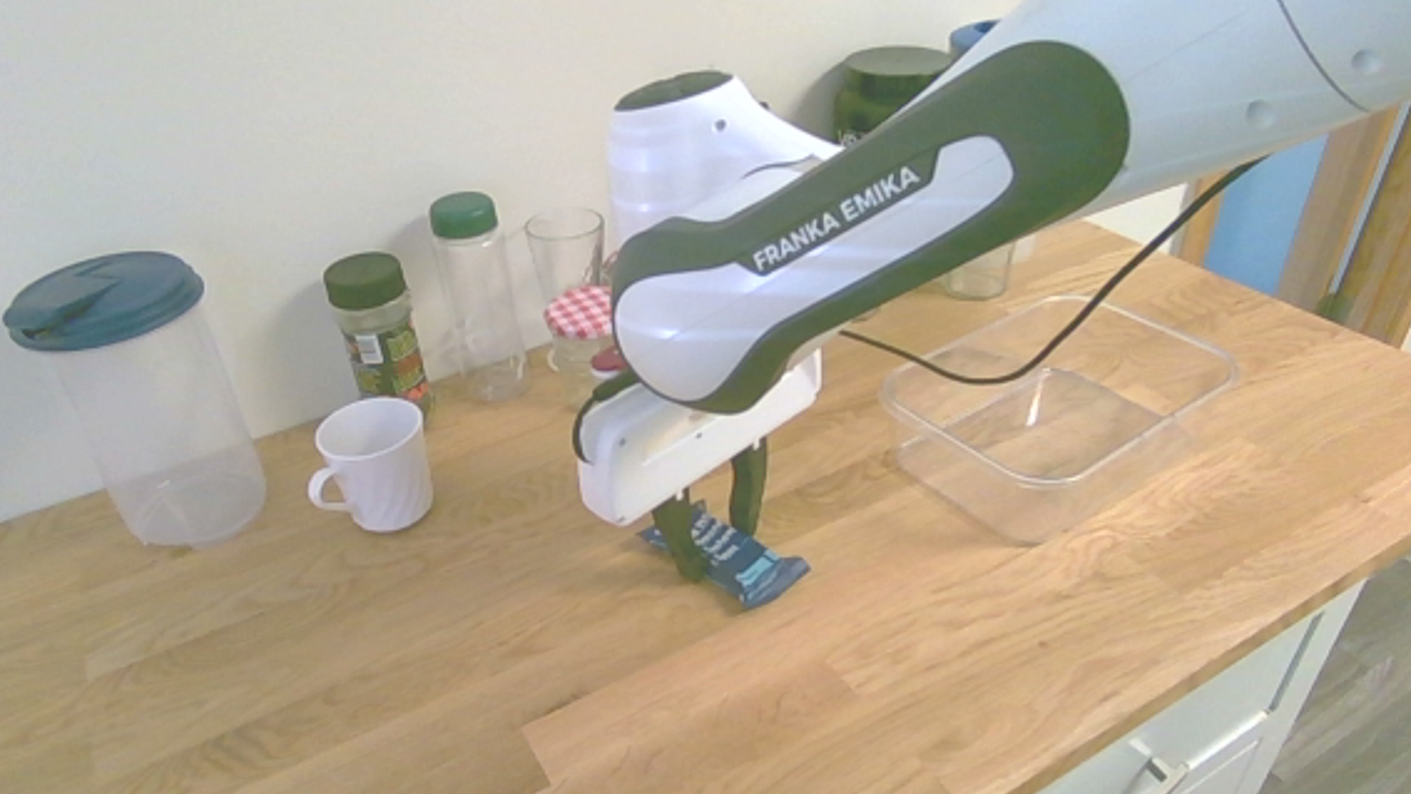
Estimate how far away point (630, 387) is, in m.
0.602
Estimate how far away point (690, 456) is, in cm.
64.6
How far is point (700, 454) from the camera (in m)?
0.652
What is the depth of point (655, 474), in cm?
63.0
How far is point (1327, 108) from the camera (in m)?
0.321
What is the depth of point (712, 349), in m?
0.444
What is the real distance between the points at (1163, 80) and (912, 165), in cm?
8.4
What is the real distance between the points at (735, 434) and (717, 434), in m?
0.017
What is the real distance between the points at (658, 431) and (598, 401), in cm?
5.0
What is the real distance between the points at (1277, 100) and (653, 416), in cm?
36.6
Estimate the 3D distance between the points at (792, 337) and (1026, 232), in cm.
10.4
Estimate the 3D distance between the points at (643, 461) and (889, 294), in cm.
25.7
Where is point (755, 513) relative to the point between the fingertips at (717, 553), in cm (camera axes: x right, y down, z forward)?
2.7, -3.0, -0.7
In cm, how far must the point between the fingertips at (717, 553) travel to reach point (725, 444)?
11.1
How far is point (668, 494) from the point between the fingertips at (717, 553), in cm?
11.2
